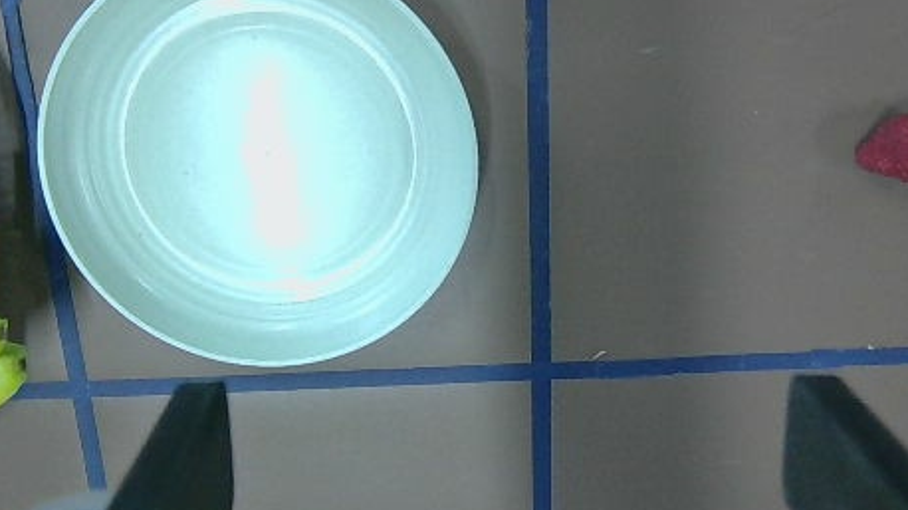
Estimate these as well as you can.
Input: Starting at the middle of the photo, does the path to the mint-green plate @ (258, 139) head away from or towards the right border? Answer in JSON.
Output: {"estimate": "away from"}
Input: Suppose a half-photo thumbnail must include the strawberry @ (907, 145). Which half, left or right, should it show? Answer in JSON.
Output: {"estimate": "right"}
